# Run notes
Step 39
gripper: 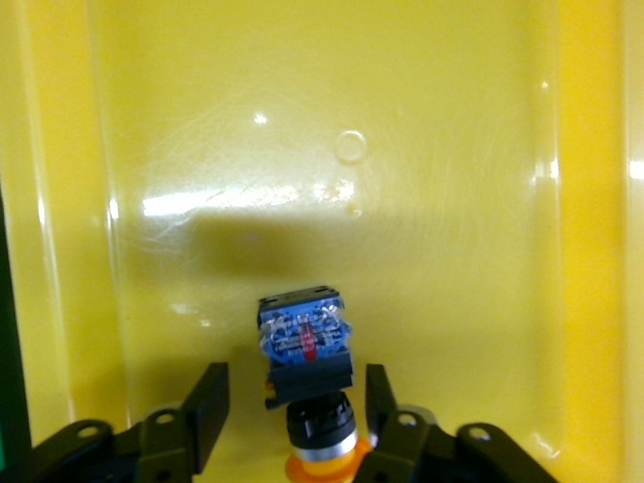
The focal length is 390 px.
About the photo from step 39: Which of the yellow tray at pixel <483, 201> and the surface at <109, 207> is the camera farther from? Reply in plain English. The yellow tray at pixel <483, 201> sits farther back.
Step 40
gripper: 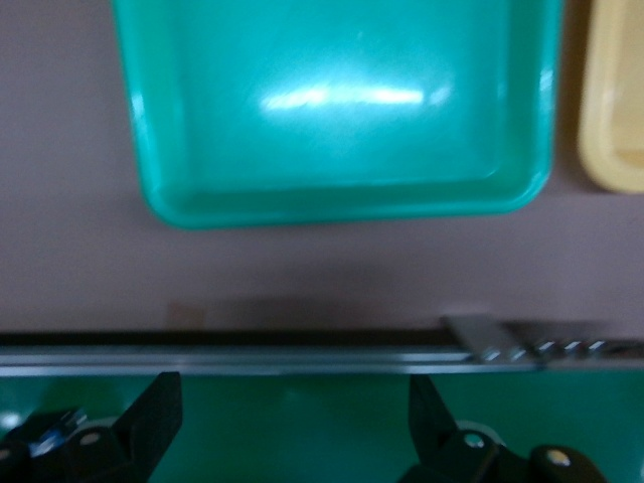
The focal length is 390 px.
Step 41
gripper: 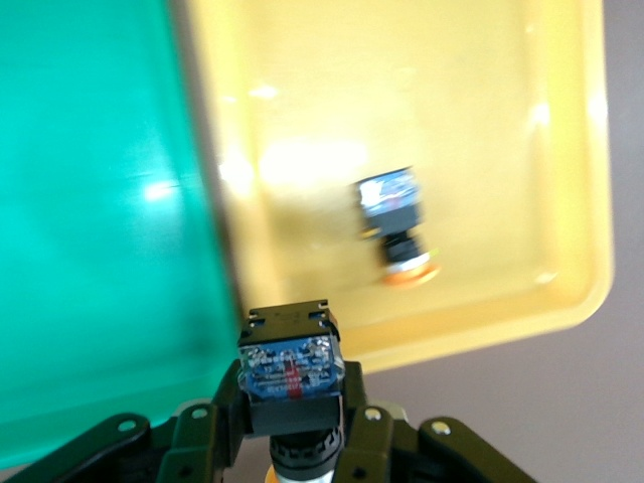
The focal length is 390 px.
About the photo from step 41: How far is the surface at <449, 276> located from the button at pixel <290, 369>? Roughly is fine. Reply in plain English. The distance is about 200 millimeters.
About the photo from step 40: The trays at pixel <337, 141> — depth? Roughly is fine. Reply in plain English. Estimated at 258 millimeters.
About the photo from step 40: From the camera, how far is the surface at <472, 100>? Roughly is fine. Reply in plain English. The depth is 250 millimeters.
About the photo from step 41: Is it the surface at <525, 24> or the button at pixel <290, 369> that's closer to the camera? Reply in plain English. I'd say the button at pixel <290, 369>.
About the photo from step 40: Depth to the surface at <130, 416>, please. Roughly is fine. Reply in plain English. I'd estimate 118 millimeters.
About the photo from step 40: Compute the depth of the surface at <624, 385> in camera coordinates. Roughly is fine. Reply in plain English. About 220 millimeters from the camera.
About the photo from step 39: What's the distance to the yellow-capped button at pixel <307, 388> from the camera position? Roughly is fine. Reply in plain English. 155 millimeters, roughly.
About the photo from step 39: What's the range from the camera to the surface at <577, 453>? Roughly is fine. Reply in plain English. 203 millimeters from the camera.
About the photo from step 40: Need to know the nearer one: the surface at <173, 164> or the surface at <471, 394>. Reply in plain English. The surface at <471, 394> is nearer the lens.
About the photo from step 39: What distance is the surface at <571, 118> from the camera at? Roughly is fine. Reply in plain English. About 192 millimeters.
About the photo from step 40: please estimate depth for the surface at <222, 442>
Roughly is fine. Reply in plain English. 232 millimeters.
